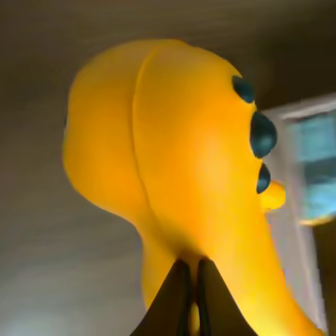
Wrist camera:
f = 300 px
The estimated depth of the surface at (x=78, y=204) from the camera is 30 cm.
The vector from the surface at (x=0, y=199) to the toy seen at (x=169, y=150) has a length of 27 cm.
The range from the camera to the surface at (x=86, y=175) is 10 cm.
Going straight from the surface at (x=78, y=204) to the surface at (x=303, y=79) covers 25 cm.
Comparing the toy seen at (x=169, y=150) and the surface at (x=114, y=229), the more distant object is the surface at (x=114, y=229).
